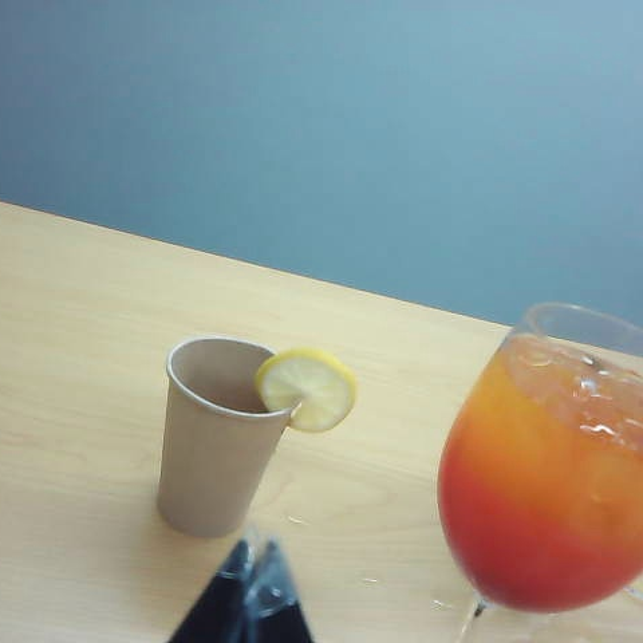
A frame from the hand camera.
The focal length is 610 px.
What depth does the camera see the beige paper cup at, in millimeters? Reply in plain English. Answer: Its depth is about 299 millimeters.
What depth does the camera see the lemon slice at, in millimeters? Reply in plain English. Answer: Its depth is about 313 millimeters.
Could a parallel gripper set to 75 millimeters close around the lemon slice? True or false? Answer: True
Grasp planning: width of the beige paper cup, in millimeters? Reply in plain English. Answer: About 60 millimeters, judging by the image.
